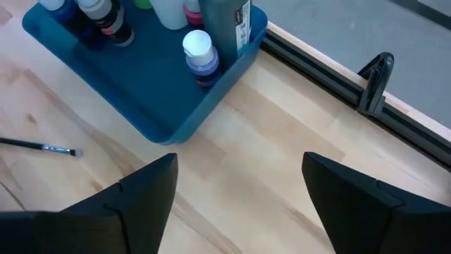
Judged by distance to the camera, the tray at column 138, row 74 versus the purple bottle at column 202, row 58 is farther.
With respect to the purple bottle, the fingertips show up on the right side of the frame.
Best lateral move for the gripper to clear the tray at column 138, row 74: right.
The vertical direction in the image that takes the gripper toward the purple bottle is up.
